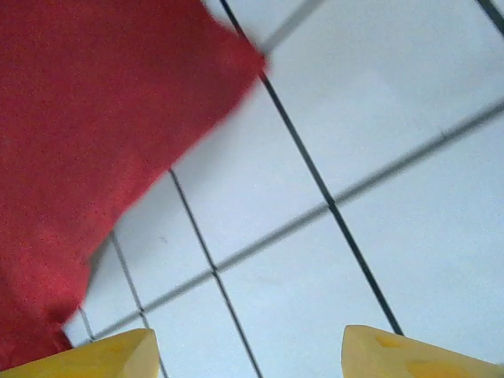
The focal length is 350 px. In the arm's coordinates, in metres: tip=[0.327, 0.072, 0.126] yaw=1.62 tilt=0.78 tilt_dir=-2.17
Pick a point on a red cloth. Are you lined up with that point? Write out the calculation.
Red cloth: at (87, 95)
Spot straight below the gripper: (381, 276)
Error right in the picture ≈ -0.207 m
Error up in the picture ≈ 0.126 m
Picture right, in the arm's axes = (cos(yaw), sin(yaw)) = (cos(1.62), sin(1.62)) = (-0.049, 0.999)
Picture up, in the arm's axes = (-sin(yaw), cos(yaw)) = (-0.999, -0.049)
Move = error right × picture right + error up × picture up = -0.207 × (-0.049, 0.999) + 0.126 × (-0.999, -0.049) = (-0.116, -0.213) m
Target = tip + move = (0.327, 0.072) + (-0.116, -0.213) = (0.211, -0.141) m
Length of the move = √((-0.116)² + (-0.213)²) = 0.243 m
Lined up (within 0.02 m)? 0.243 ≥ 0.02, so no
